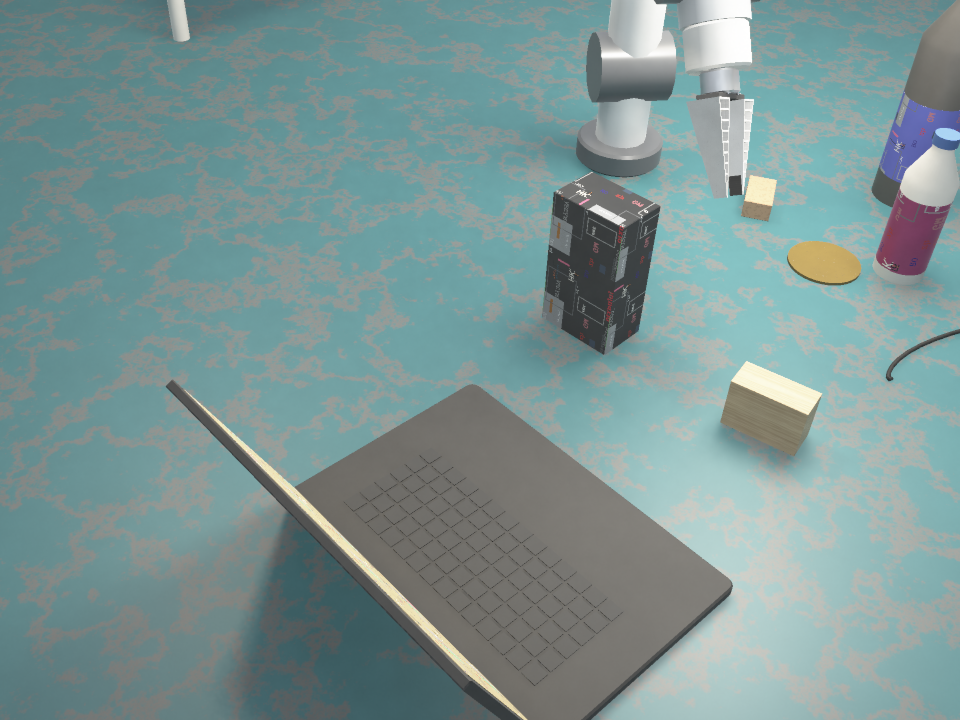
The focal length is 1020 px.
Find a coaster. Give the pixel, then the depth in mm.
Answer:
(824, 263), 1328 mm

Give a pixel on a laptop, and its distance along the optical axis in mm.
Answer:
[499, 555], 942 mm

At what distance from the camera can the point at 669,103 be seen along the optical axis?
166.1cm

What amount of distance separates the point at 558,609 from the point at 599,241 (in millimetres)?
406

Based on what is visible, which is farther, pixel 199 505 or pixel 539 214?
pixel 539 214

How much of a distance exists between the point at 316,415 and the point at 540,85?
84.1 centimetres

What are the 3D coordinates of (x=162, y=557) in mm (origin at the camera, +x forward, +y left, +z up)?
(943, 294, -183)

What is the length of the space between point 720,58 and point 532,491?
18.74 inches

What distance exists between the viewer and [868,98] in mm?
1699

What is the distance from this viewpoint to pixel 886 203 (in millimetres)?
1448

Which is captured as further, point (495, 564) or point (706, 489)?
point (706, 489)

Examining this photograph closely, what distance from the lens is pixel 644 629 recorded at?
88.8 cm

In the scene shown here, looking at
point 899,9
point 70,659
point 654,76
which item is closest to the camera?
point 70,659

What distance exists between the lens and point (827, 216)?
1.421 metres

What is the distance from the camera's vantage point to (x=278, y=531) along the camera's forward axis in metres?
0.971

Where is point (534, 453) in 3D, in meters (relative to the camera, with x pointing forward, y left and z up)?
(1.043, -0.056, -0.096)

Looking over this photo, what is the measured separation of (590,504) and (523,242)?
18.30 inches

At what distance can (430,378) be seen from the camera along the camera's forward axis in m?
1.141

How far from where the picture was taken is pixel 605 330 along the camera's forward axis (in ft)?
3.801
